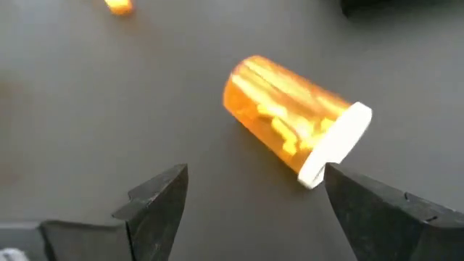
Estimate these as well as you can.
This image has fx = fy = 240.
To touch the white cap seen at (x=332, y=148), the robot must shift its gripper 0.037m right, 0.008m up and 0.006m forward.
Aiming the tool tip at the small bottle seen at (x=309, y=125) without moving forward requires 0.026m right and 0.019m up.
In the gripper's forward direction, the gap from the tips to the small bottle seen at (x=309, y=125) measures 0.010m.
